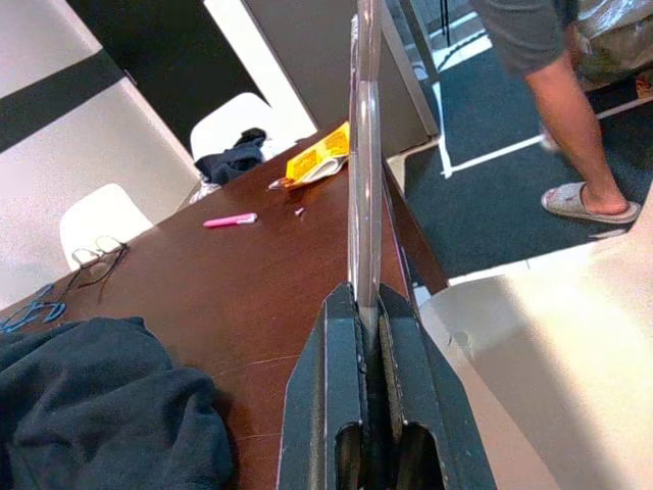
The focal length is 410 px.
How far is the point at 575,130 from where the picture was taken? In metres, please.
The point at 575,130 sits about 1.052 m away.

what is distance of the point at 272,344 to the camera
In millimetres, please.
That's 360 mm.

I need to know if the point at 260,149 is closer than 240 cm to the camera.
yes

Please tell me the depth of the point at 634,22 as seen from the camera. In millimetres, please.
Approximately 1141 mm.

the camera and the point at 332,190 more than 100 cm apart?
no

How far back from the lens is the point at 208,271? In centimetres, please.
55.2 cm.

